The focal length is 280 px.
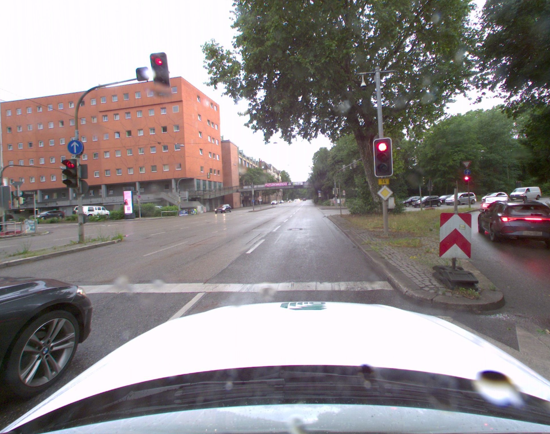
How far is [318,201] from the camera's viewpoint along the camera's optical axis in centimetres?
6973

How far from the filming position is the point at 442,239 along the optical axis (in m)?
4.41

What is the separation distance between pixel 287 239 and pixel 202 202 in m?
55.7

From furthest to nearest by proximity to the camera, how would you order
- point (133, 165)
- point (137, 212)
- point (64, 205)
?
point (64, 205), point (133, 165), point (137, 212)

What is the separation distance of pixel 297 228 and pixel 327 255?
6.97 m

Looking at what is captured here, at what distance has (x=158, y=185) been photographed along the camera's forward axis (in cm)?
6286

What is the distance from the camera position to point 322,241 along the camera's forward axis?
32.9 ft

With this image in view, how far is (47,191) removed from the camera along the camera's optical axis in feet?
231

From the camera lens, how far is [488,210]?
10.5 meters

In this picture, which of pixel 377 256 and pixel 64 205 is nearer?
pixel 377 256

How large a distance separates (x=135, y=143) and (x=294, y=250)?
6179 centimetres

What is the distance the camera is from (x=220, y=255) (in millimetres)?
8175

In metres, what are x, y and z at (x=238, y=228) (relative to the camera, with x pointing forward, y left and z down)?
(16.69, 2.06, 0.62)

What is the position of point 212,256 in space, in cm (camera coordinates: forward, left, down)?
(804, 172, 108)

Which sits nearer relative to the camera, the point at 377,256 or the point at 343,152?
the point at 377,256

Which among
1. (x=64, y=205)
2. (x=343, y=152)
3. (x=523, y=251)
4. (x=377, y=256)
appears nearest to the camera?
(x=377, y=256)

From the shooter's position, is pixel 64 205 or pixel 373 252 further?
pixel 64 205

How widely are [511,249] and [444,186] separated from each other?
60.4m

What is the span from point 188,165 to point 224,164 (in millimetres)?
21338

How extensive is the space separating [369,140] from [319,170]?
4196cm

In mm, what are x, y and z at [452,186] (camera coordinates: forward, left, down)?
(58154, -39872, -6640)

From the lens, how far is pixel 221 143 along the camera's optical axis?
3116 inches

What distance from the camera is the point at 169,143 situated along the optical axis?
58.2 m
